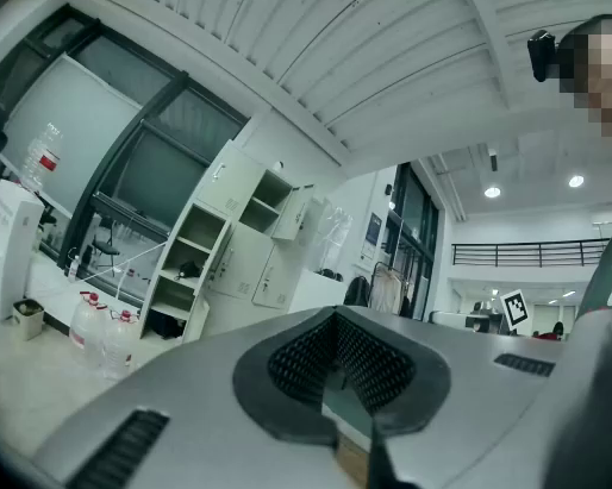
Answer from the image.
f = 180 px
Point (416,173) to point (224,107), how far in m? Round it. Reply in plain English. They're about 4.8 m apart.
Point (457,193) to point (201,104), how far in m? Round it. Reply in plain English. They're about 6.9 m apart.
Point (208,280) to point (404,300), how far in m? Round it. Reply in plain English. They're about 2.9 m apart.
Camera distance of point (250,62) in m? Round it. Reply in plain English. About 1.3 m from the camera.
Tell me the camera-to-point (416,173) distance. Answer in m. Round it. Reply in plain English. Close to 4.2 m.
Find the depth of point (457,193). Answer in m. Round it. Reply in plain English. The depth is 4.5 m.
